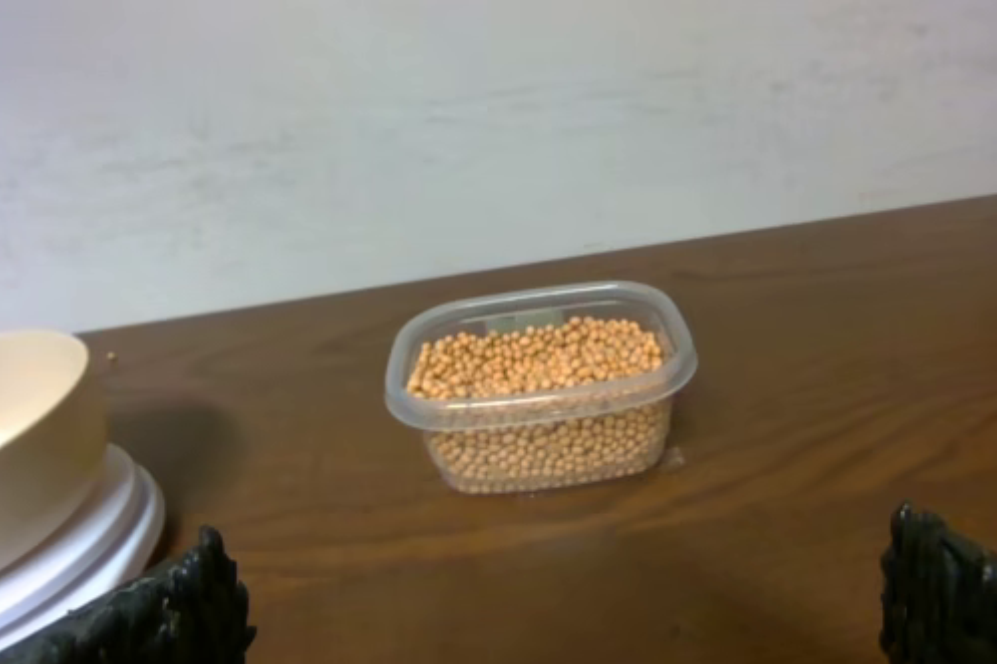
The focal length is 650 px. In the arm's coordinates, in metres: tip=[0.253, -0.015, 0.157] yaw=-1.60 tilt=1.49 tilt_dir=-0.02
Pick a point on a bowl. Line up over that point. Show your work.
Bowl: at (5, 400)
Going straight down, the gripper lands: below the picture
Offset right in the picture ≈ -0.319 m
Offset up in the picture ≈ 0.238 m
Picture right, in the arm's axes = (cos(yaw), sin(yaw)) = (cos(-1.60), sin(-1.60)) = (-0.029, -1.000)
Picture up, in the arm's axes = (-sin(yaw), cos(yaw)) = (1.000, -0.029)
Move = offset right × picture right + offset up × picture up = -0.319 × (-0.029, -1.000) + 0.238 × (1.000, -0.029) = (0.247, 0.312) m
New position = tip + move = (0.253, -0.015) + (0.247, 0.312) = (0.500, 0.297) m
Distance to move = √(0.247² + 0.312²) = 0.398 m
Lined up to begin with (within 0.02 m)? 0.398 ≥ 0.02, so no
